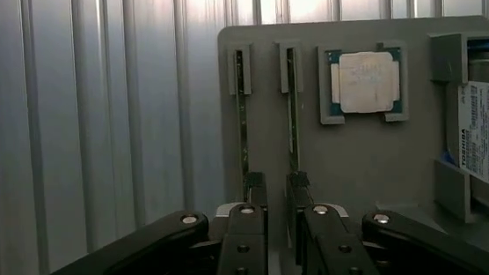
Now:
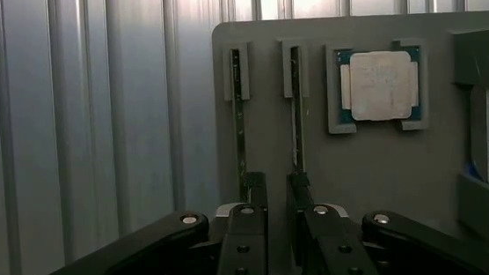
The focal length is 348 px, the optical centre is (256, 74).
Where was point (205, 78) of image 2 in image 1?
[211, 75]
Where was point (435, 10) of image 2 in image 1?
[416, 14]
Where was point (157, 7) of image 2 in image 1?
[169, 12]
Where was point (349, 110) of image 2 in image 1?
[338, 104]
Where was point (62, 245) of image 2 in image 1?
[85, 224]
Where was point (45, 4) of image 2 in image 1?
[69, 10]
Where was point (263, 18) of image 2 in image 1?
[263, 22]
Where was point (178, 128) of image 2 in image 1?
[187, 120]
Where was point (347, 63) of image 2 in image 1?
[337, 63]
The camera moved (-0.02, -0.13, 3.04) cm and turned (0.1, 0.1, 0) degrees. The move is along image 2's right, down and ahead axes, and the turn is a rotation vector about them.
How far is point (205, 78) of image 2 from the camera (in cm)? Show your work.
Same point in image 1: (211, 75)
Lens distortion: small
With the camera's turn undone = (211, 75) rotated by (-0.1, -0.1, 0) degrees = (210, 76)
Shift in x = 210 − 205 = 5 px, too small to triangulate
Depth ≈ 23.7 cm
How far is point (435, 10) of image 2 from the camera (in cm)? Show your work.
Same point in image 1: (416, 14)
Lens distortion: small
With the camera's turn undone = (416, 14) rotated by (-0.1, -0.1, 0) degrees = (415, 15)
Shift in x = 415 − 435 = -20 px
Pixels from centre = 415 − 256 = 159 px
Depth = (focal length × move right − pixels from centre × move ahead) ÷ shift = (348 × (-0.02) − 159 × 3.04) ÷ (-20) = (-6.96 − 483.36) ÷ (-20) = -490.32 ÷ (-20) = 24.5 cm
